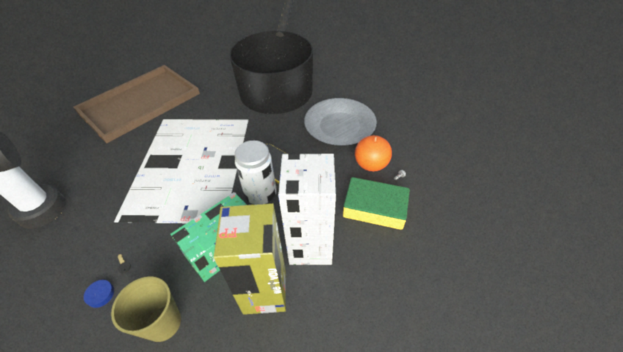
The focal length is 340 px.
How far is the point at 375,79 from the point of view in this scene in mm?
919

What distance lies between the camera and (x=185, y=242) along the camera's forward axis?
1.697 ft

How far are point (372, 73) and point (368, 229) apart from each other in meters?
0.507

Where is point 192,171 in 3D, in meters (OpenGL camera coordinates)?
(-0.252, 0.010, -0.713)

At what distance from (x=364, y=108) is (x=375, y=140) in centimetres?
17.8

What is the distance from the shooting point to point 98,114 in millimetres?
839

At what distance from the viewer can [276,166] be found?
707 millimetres

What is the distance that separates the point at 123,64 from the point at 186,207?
1.997 feet

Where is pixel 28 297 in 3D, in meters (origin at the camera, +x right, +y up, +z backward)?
(-0.458, -0.197, -0.543)

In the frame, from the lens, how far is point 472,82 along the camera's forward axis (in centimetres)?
90.1

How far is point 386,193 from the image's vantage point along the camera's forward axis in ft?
2.033

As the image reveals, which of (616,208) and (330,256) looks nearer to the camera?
(330,256)

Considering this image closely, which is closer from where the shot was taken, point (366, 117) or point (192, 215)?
point (192, 215)

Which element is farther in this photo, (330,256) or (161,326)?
(330,256)

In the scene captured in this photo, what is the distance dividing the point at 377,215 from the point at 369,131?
0.771 feet

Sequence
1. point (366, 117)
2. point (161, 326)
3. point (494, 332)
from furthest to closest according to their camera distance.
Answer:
1. point (366, 117)
2. point (494, 332)
3. point (161, 326)

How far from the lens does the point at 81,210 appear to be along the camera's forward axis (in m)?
0.653

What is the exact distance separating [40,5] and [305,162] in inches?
57.50

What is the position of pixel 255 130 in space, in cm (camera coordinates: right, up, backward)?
(-13.3, 10.7, -79.3)

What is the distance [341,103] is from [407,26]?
0.493 metres

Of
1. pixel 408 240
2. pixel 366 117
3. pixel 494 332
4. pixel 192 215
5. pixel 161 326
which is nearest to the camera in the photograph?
pixel 161 326

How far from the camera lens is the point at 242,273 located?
41.0cm

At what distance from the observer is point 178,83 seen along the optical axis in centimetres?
92.1
